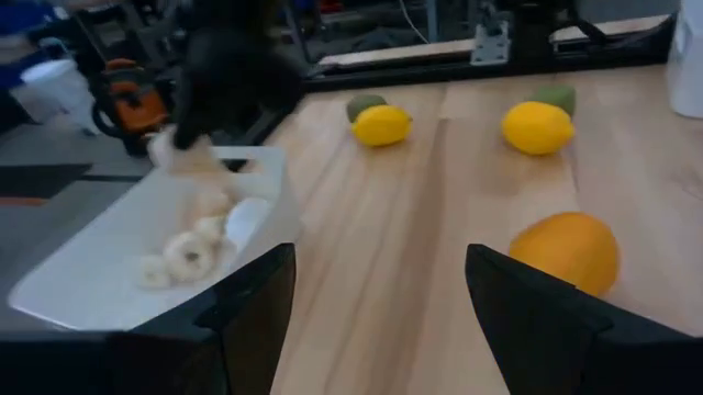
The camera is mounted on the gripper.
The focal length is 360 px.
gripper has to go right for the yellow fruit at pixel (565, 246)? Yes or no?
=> yes
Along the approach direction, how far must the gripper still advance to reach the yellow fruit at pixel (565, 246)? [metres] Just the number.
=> 0.094
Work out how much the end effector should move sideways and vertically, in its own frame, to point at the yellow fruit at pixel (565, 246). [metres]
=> right by 0.117, then down by 0.043
